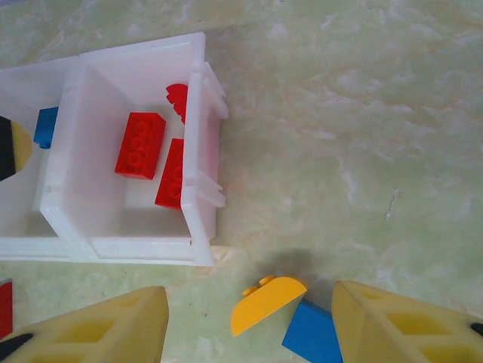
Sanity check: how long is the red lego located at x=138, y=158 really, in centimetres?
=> 6.6 centimetres
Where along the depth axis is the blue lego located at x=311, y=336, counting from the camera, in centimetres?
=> 20.1 centimetres
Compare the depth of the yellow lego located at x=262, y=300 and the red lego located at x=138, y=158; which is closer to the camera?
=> the yellow lego
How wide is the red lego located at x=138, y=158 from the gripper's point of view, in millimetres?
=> 36 millimetres
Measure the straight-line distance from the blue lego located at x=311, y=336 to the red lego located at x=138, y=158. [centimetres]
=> 21.2 centimetres
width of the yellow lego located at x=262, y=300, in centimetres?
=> 2.3 centimetres
